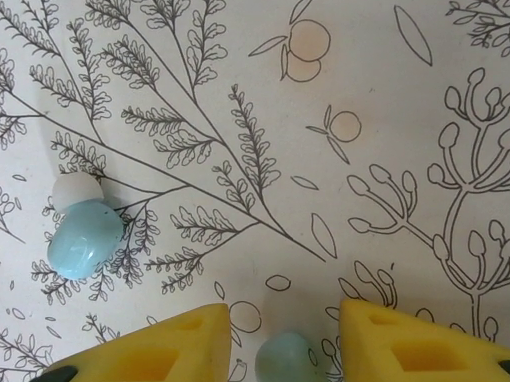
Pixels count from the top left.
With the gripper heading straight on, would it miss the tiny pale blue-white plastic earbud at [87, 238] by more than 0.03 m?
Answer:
Yes.
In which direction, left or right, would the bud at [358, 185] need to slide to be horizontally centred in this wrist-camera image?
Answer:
Left.
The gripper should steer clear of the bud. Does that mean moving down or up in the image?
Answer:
Down.
